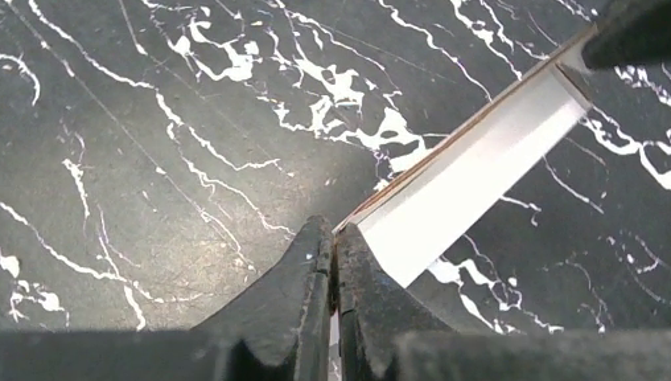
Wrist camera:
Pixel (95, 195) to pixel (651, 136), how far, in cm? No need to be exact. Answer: 31cm or so.
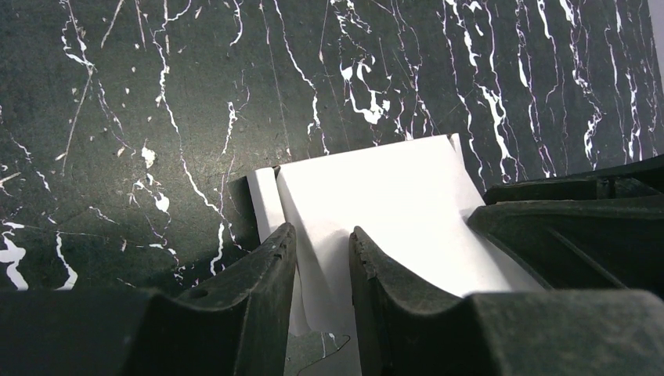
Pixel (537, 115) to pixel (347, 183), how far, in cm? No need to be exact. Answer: 25cm or so.
